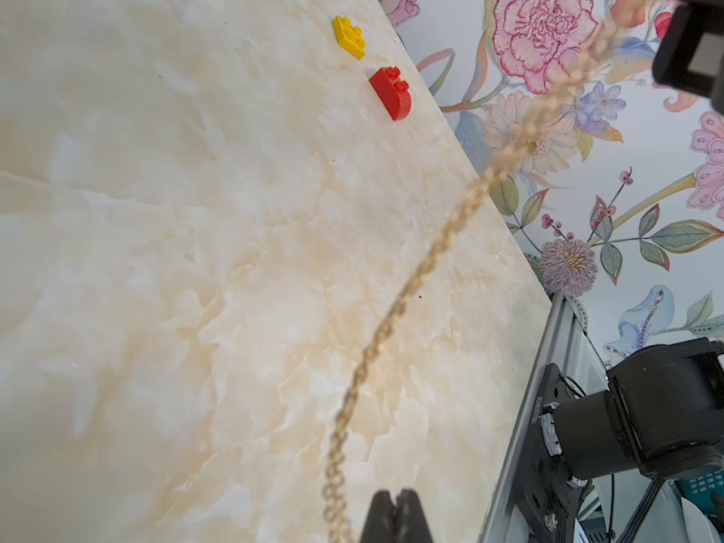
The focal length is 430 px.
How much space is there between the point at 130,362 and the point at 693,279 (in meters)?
0.673

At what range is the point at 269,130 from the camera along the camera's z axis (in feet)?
0.974

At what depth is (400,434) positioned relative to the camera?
26.0 cm

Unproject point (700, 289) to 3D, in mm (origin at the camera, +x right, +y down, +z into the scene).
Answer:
(469, 23, 564)

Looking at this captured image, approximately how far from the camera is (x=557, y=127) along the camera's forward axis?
601mm

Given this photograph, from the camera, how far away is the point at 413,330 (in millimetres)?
317

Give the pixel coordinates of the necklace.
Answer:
(423, 271)

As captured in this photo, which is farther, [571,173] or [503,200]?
[503,200]

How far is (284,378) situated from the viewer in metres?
0.219

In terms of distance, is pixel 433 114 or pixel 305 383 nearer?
pixel 305 383

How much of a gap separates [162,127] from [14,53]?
0.197 feet

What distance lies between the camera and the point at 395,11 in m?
0.673

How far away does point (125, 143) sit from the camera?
0.213m

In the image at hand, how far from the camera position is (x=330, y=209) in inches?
12.14

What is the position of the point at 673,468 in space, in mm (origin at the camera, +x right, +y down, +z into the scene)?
(227, 134, 298)

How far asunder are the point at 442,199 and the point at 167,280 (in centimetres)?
32.5

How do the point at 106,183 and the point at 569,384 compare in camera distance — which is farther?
the point at 569,384

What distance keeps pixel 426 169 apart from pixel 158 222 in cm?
31.4
